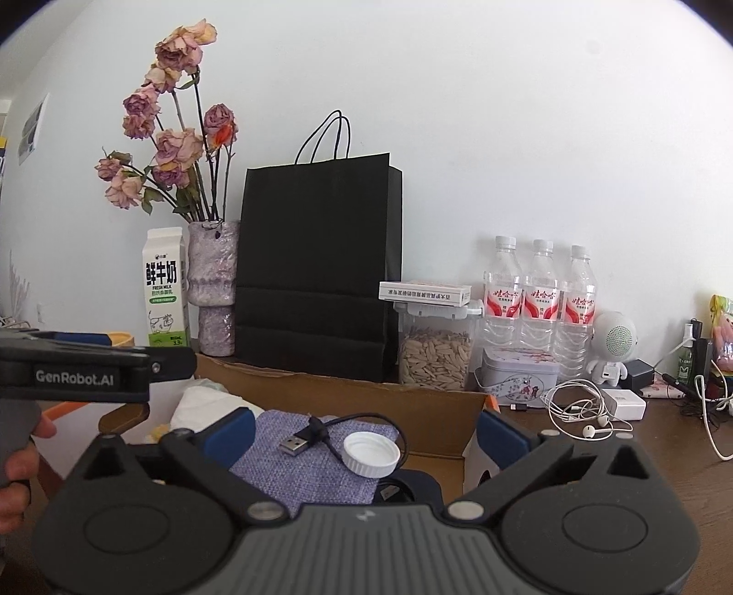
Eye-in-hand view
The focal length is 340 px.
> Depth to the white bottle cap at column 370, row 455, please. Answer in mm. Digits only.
164
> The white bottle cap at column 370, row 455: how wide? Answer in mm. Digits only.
29
